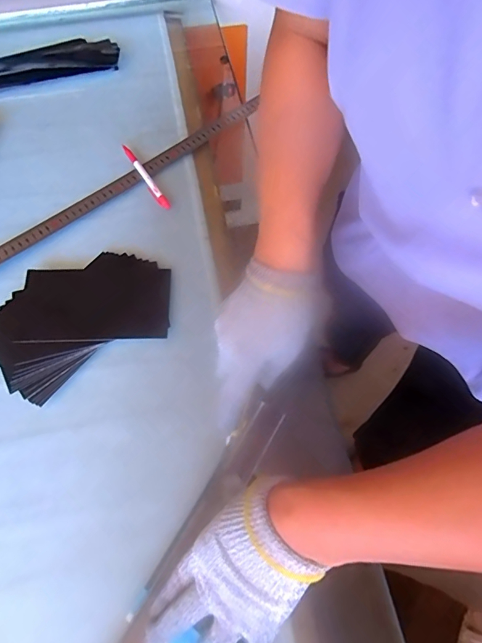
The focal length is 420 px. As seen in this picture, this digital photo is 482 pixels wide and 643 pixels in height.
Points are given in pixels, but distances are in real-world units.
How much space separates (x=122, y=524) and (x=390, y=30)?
44.2 centimetres

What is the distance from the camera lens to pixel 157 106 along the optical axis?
69.5 centimetres

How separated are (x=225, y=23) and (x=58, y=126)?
46.9cm

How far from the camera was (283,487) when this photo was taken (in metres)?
0.316

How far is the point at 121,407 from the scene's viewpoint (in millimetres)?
455

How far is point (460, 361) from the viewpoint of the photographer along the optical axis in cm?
42.5

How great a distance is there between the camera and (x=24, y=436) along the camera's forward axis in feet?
1.491

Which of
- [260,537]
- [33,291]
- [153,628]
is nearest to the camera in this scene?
[260,537]

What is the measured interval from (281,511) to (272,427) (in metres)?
0.142

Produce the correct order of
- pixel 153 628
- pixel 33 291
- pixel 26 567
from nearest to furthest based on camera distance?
pixel 153 628 < pixel 26 567 < pixel 33 291

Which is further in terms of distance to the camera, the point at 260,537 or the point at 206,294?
the point at 206,294

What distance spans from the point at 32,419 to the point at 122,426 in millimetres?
102

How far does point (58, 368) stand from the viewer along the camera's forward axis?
0.465 metres

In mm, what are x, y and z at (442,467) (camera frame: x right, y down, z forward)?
(113, 81, 249)

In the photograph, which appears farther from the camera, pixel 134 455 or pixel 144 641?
pixel 134 455

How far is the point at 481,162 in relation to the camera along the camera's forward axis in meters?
0.184

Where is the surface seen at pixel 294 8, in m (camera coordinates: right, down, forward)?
(0.039, -0.231, 0.291)

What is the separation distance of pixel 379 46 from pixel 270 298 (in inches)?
7.57

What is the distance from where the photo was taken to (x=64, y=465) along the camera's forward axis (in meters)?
0.438

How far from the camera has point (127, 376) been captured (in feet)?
1.535

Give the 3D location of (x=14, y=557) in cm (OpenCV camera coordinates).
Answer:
(-21.6, 22.3, 40.6)

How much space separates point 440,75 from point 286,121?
0.198 m

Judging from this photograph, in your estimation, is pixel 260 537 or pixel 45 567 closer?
pixel 260 537
